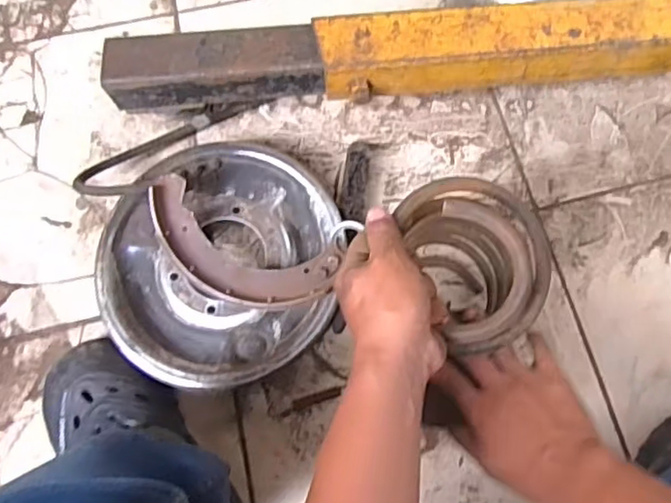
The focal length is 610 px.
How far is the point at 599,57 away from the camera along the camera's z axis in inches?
25.40

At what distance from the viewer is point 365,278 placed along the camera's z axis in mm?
418

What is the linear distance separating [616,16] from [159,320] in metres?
0.62

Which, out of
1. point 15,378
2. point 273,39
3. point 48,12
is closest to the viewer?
point 273,39

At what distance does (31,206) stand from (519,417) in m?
0.62

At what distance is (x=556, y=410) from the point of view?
0.46 metres

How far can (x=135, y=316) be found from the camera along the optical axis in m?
0.72

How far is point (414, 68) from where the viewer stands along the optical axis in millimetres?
643

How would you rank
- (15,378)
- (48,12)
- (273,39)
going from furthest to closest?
(48,12) → (15,378) → (273,39)

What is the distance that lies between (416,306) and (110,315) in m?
0.43

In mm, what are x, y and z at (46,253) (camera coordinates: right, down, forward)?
(-338, -6, 772)

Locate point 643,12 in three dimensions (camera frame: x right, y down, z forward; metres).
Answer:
(0.355, -0.274, 0.638)

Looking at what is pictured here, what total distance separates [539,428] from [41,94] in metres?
0.74

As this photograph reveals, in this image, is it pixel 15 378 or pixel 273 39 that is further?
pixel 15 378

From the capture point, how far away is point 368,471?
14.21 inches

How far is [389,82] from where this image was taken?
66.3 centimetres

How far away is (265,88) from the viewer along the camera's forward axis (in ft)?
2.19

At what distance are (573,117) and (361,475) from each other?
2.008 ft

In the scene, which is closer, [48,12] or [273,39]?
[273,39]

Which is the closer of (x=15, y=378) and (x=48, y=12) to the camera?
(x=15, y=378)

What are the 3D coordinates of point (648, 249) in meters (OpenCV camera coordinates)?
(0.395, -0.004, 0.743)

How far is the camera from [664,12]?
2.091 ft

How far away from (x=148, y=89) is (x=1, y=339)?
0.33 meters
